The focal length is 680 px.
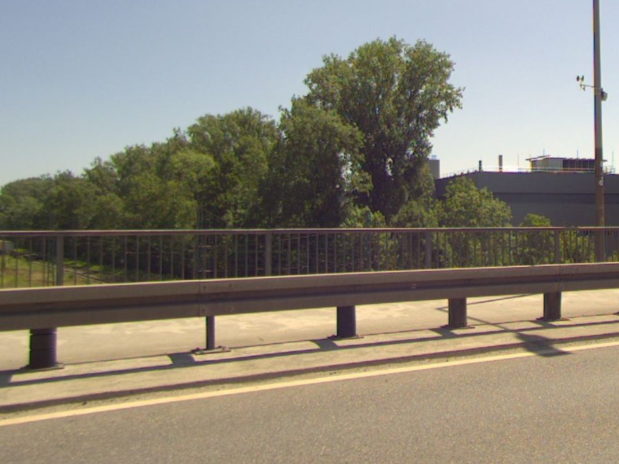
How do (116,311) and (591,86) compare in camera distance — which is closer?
(116,311)

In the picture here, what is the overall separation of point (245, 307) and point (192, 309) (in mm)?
441

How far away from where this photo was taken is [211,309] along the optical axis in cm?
619

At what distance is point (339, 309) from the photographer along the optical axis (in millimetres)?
6887

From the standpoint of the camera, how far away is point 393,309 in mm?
8682

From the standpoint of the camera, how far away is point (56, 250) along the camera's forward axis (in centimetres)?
856

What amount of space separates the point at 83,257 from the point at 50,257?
434 millimetres

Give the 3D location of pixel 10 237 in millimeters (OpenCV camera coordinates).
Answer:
(-3295, 50, 8489)

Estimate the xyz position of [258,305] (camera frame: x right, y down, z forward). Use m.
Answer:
(-0.42, 0.63, 6.37)

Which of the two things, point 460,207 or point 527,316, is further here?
point 460,207

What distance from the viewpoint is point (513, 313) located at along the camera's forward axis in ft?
26.4

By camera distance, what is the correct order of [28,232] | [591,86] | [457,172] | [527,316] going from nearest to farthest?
1. [527,316]
2. [28,232]
3. [591,86]
4. [457,172]

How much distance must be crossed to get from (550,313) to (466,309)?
3.61ft

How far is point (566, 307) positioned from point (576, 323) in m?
1.21

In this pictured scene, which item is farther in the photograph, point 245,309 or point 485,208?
point 485,208

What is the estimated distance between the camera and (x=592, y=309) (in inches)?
323

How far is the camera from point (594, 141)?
11.7 meters

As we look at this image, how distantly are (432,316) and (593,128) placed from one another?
591 cm

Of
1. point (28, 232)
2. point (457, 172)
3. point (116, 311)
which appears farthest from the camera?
point (457, 172)

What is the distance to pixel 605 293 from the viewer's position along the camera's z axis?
9.65 m

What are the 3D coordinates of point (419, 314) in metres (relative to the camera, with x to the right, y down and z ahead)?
(1.33, 0.94, 8.10)

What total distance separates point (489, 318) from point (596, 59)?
6.48m

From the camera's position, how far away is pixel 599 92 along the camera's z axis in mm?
11761
